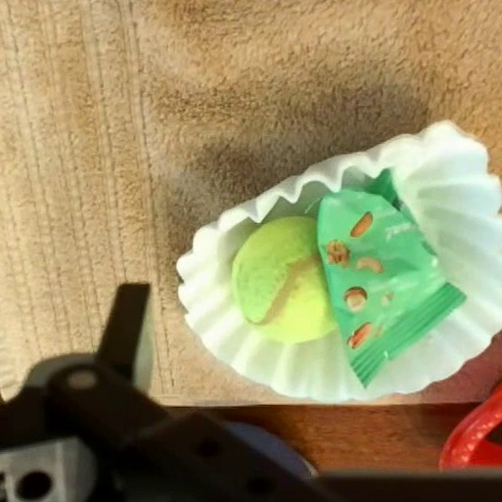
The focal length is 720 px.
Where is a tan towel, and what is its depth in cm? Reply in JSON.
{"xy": [190, 33], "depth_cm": 33.5}
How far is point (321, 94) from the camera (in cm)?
34.8
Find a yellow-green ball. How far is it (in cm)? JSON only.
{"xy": [277, 266], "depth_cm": 34.0}
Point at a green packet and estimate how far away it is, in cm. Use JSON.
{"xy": [390, 293], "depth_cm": 33.4}
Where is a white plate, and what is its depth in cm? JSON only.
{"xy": [447, 185], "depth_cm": 32.4}
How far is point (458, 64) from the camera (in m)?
0.341
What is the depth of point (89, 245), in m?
0.394
